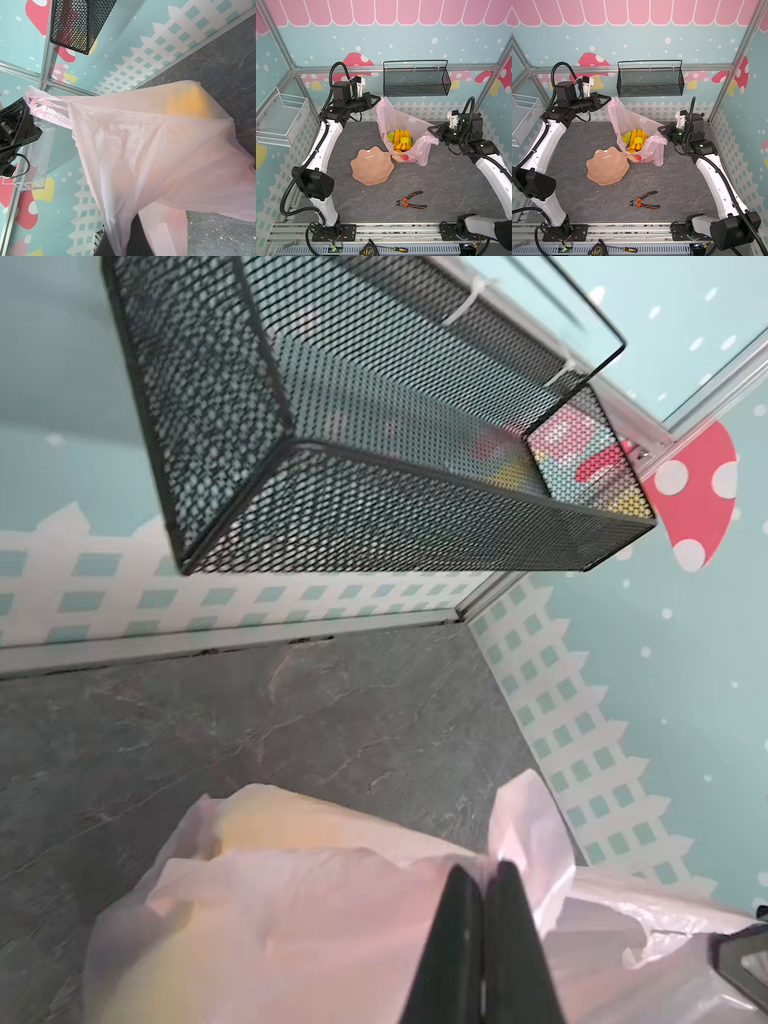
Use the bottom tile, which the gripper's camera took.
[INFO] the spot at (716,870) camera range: 66.4 cm
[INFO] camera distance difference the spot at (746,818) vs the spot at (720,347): 9.1 cm
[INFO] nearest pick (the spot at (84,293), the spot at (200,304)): the spot at (200,304)
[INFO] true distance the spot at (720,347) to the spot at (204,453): 65.7 cm
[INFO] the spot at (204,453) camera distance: 18.9 cm
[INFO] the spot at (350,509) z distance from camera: 20.2 cm
